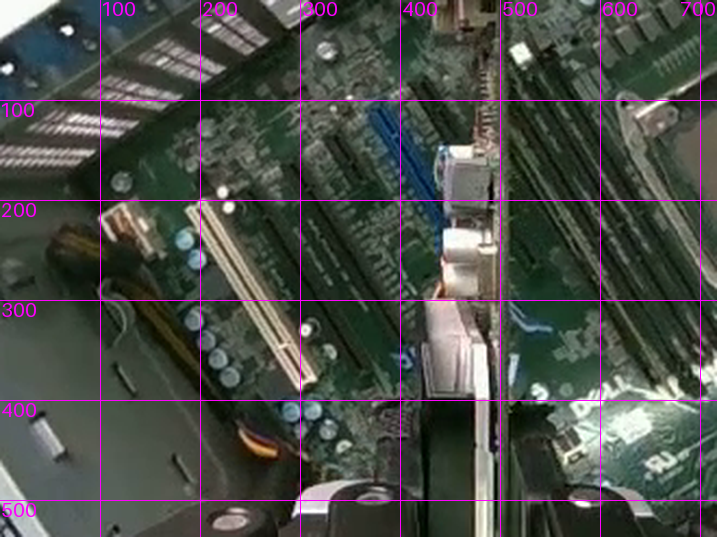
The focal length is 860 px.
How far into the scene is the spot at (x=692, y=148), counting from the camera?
337 mm

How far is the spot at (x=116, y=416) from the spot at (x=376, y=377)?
111 mm

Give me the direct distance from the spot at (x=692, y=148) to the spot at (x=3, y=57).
254 mm

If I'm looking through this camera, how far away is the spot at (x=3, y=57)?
240 mm

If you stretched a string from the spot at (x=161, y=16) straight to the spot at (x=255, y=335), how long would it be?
156 mm

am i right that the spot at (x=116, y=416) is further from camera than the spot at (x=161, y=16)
Yes

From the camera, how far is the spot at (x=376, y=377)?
360 mm

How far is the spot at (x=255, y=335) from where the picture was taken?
362 mm

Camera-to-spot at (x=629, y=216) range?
343 mm

